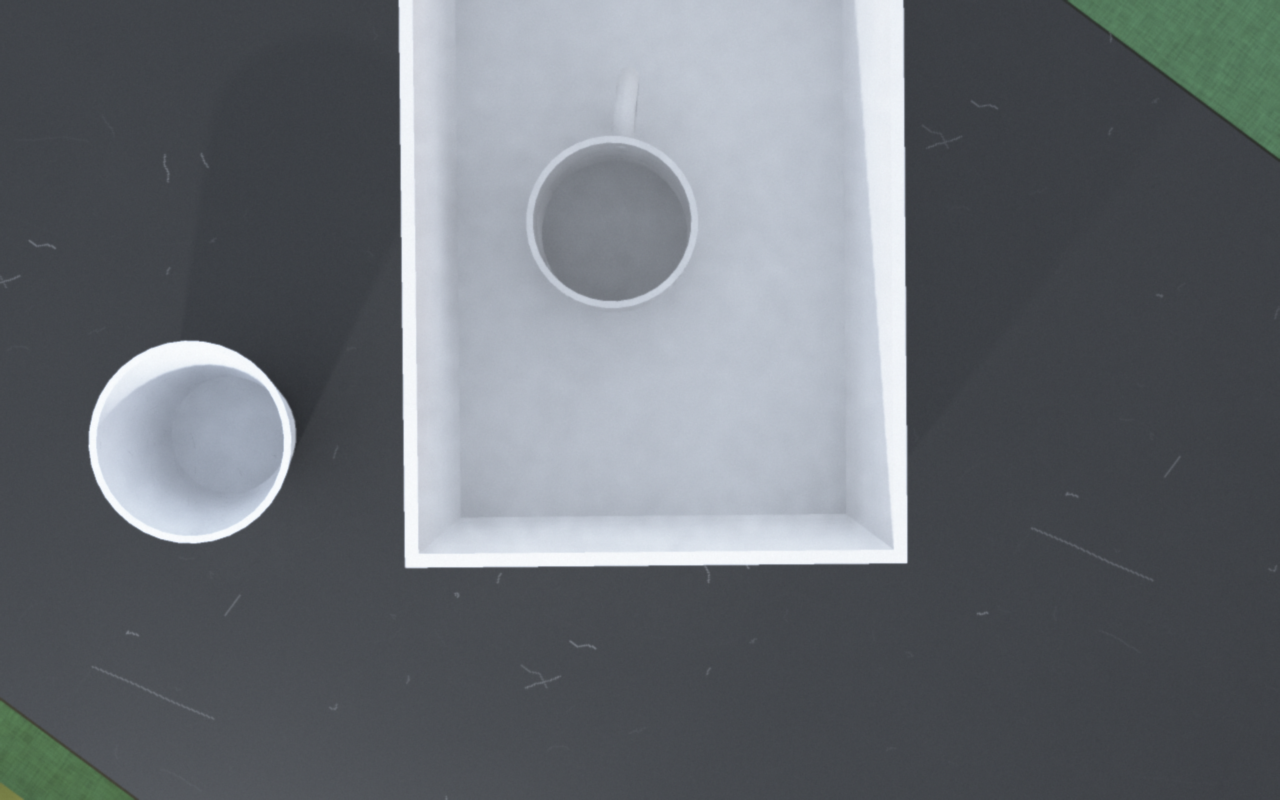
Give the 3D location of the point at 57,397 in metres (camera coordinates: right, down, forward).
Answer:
(-0.287, -0.001, 1.146)

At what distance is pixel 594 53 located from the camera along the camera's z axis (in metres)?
1.140

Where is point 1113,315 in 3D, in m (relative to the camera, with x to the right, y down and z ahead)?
(0.233, -0.042, 1.145)

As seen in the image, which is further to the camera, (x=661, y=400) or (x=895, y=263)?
(x=661, y=400)

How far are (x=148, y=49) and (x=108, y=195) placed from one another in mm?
74

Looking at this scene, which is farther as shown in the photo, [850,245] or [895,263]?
[850,245]

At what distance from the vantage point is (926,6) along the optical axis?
44.97 inches

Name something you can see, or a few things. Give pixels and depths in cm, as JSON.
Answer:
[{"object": "cup", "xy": [191, 441], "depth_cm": 114.2}]

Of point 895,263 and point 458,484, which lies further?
point 458,484

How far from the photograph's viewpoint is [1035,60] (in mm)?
1143

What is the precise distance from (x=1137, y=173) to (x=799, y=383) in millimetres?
196

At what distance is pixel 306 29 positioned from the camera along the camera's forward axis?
1143 millimetres

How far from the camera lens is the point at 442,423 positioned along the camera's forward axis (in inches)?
41.12

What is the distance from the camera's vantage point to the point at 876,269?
98.6cm

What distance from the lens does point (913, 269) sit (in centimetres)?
114.5

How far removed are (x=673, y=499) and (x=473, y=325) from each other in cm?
13.0

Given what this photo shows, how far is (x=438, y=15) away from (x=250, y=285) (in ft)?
0.606

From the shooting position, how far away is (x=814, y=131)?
1140 millimetres
